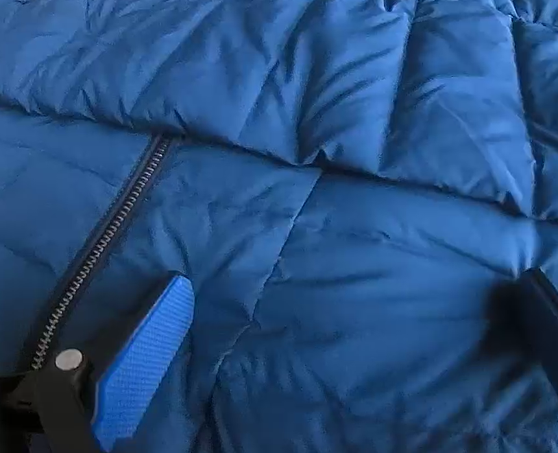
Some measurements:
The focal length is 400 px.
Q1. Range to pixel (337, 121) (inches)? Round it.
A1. Roughly 5 in.

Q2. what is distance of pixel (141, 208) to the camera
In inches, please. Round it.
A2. It's about 5 in away.

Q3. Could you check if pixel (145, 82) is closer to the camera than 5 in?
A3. no

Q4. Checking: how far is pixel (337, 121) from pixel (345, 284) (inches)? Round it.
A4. Estimated: 2 in.

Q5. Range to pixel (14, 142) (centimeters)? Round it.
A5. Close to 17 cm.

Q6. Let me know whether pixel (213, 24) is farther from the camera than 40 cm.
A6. no

